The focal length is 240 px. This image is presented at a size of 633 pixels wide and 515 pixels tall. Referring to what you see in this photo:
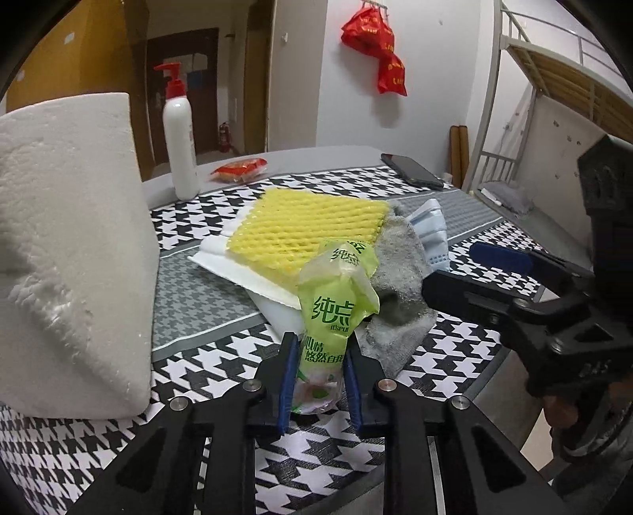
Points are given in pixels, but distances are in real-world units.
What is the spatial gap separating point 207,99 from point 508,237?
12.662 ft

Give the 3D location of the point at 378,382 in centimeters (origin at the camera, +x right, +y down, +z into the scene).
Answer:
(2.1, 3.8, 7.9)

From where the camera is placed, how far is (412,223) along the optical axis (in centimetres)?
14.7

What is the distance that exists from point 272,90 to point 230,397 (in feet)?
6.822

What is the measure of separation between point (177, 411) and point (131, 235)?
0.135 m

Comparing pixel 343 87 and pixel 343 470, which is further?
pixel 343 87

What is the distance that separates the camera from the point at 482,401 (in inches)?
4.78

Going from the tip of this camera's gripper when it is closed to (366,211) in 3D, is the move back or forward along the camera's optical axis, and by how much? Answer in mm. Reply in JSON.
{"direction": "forward", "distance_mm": 29}

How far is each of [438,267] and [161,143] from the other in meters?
3.936

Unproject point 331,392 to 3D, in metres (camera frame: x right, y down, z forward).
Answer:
(0.006, 0.053, 0.102)

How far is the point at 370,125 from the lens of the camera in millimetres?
1324

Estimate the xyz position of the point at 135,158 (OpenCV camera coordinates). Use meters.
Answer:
(-0.152, -0.097, 0.141)

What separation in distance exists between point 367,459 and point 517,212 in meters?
1.574

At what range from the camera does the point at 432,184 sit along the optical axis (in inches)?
15.08

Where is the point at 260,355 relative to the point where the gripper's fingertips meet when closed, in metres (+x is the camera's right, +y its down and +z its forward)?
(-0.036, 0.015, 0.015)

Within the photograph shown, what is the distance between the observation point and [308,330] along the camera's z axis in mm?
94

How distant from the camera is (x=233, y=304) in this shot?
0.172 m

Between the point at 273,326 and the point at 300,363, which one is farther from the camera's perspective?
the point at 273,326

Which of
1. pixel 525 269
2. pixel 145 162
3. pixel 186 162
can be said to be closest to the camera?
pixel 525 269

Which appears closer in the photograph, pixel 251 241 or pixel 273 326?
pixel 273 326

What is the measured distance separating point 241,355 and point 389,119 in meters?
1.713

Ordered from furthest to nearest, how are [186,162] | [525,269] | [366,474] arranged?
[186,162]
[525,269]
[366,474]

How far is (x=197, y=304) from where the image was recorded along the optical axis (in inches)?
6.67

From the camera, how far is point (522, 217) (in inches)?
41.02

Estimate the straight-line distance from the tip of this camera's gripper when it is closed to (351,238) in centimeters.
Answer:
6.6

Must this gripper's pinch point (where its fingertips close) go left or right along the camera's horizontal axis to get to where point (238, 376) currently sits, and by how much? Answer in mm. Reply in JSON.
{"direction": "left", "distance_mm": 48}

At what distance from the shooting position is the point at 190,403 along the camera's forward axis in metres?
0.066
